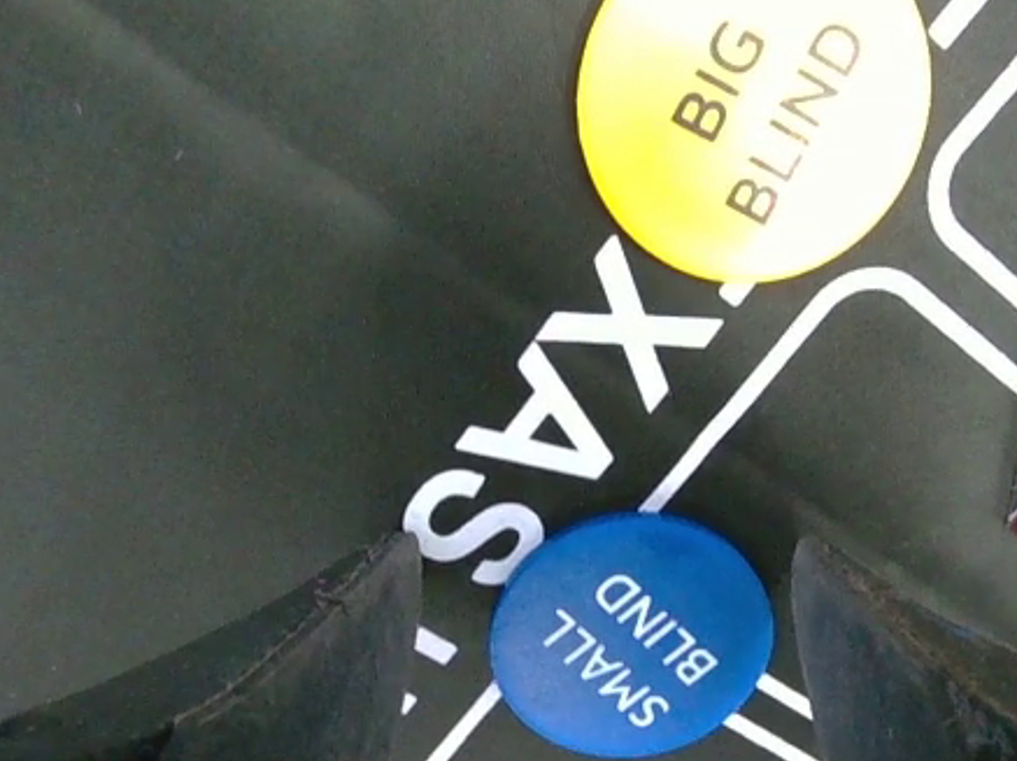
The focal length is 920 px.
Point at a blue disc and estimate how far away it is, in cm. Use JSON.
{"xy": [629, 641], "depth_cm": 15.6}
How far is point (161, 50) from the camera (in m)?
0.118
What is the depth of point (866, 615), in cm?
10.6
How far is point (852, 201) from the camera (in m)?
0.131
